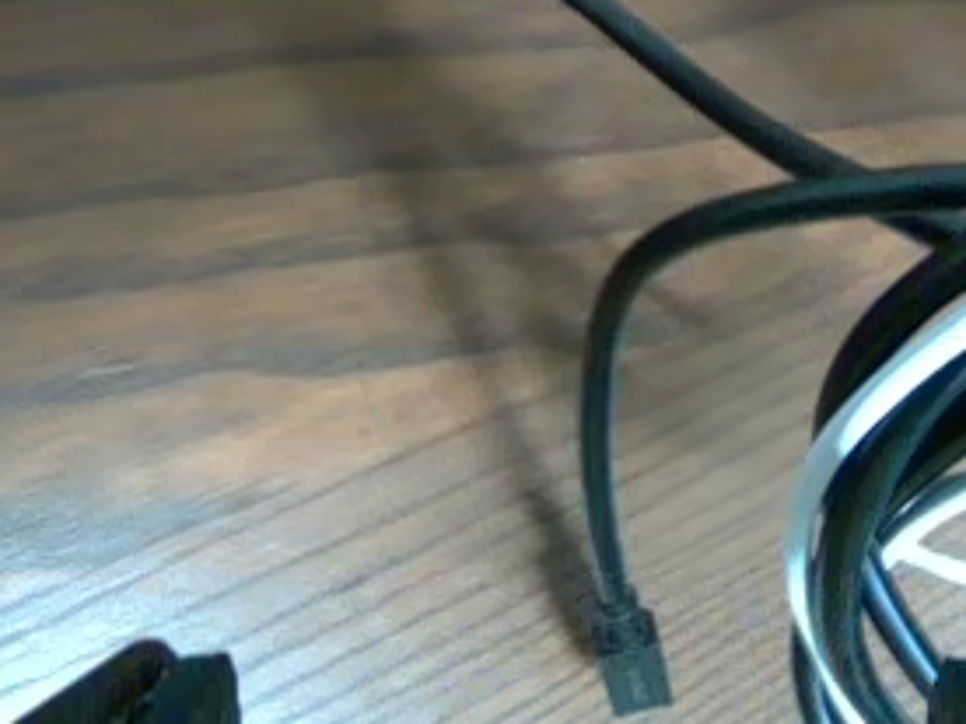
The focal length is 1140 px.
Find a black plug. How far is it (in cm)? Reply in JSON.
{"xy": [624, 634], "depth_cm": 19.3}
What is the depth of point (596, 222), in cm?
19.7
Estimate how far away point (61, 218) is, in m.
0.149
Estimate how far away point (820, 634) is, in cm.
12.0
